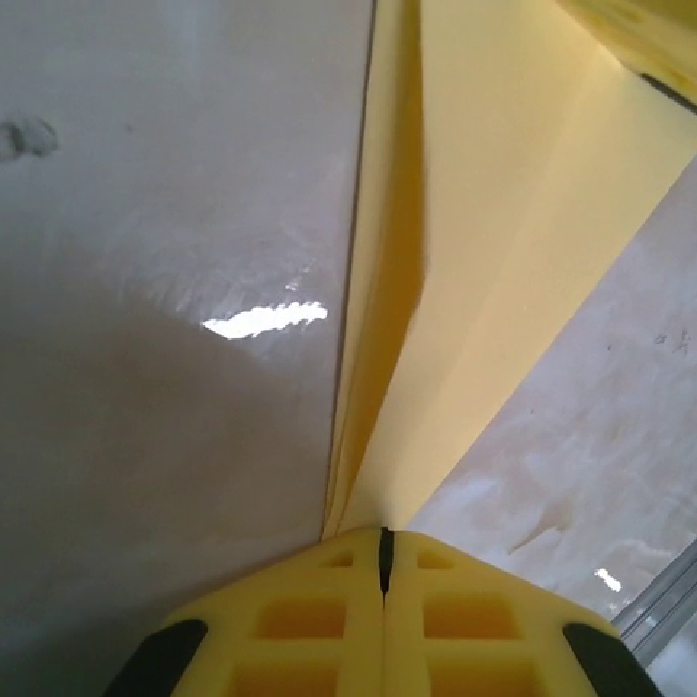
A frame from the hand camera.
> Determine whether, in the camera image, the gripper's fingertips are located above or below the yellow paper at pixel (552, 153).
Below.
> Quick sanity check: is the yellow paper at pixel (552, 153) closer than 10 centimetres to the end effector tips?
Yep.
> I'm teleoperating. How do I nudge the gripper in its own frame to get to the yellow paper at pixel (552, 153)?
Right 2.4 centimetres, then up 6.2 centimetres, then forward 1.8 centimetres.
